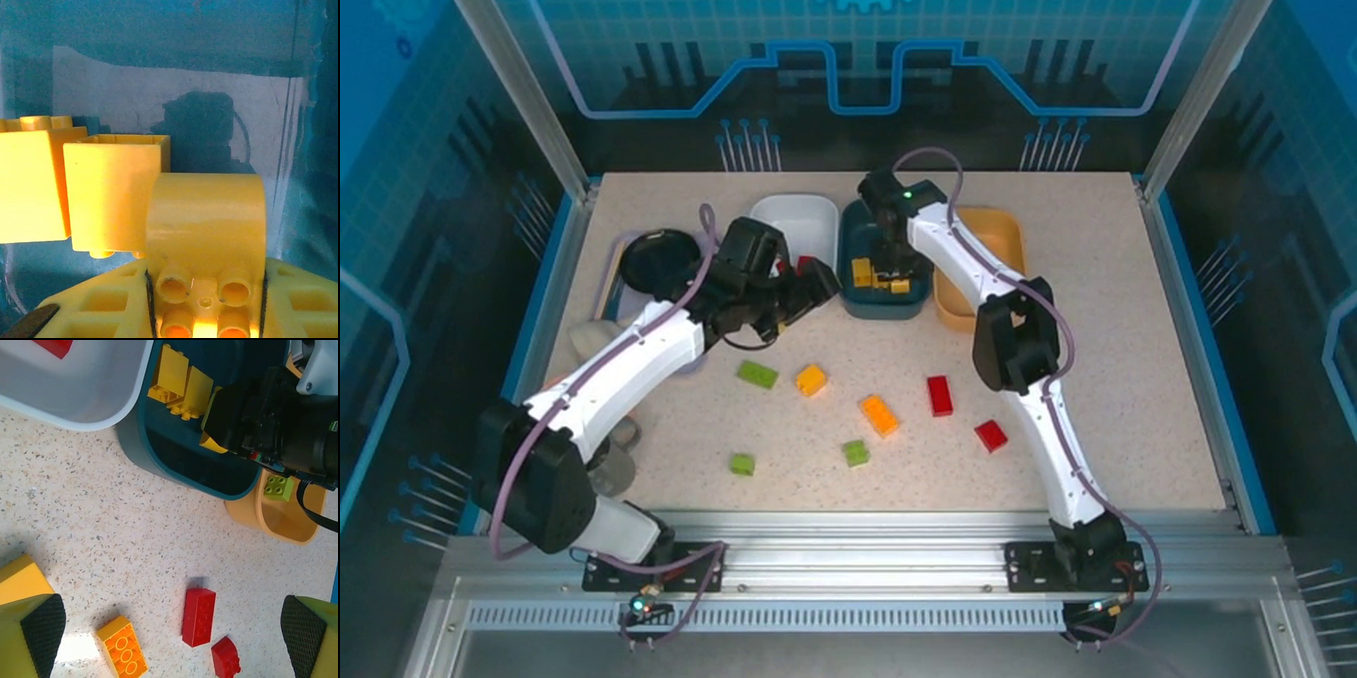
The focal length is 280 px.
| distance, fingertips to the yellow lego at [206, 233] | 3 cm |
